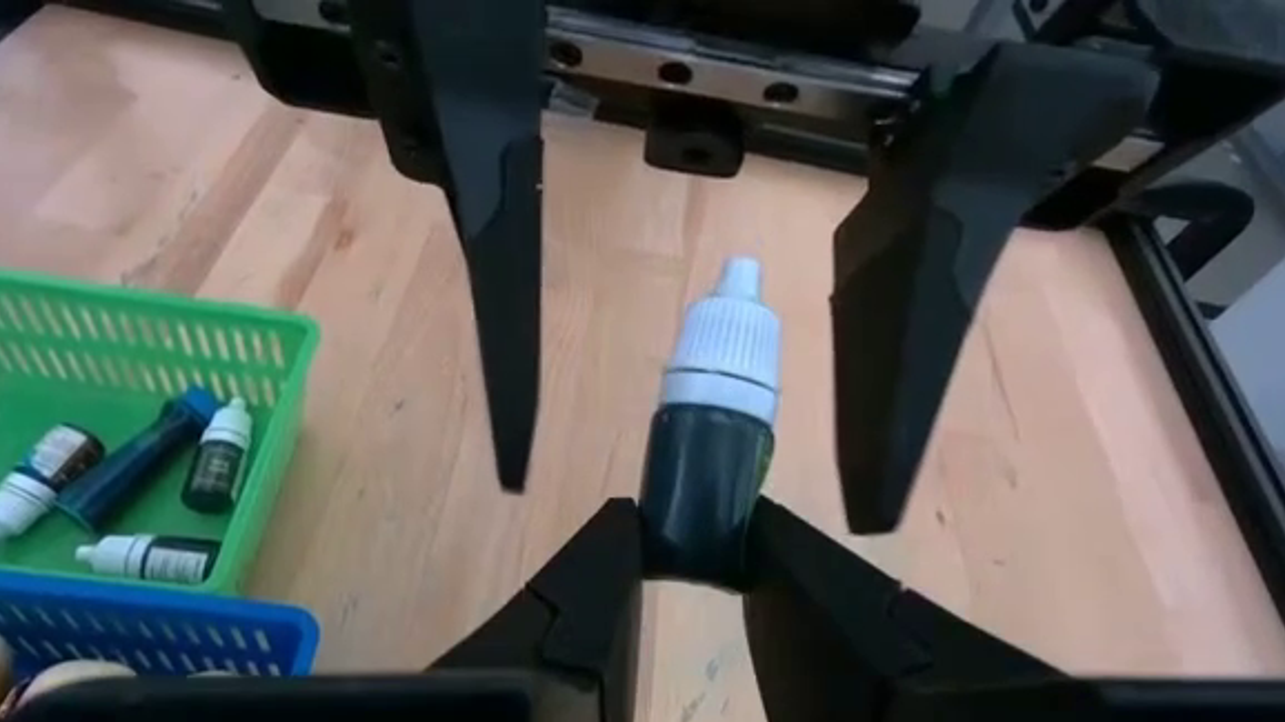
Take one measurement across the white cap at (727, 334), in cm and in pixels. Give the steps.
Real size ≈ 1.4 cm
Edge pixels: (683, 325), (779, 345)
Size in the image = √((779 - 683)² + (345 - 325)²) = 98 px
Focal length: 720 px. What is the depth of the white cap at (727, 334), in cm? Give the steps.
Depth = focal length × real size / size in the image = 720 × 1.4 / 98 = 10.3 cm
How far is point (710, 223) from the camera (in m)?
0.43
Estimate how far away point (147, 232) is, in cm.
35.6
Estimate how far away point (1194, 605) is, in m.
0.33
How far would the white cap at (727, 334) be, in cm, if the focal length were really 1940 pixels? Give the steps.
Depth = focal length × real size / size in the image = 1940 × 1.4 / 98 = 27.7 cm
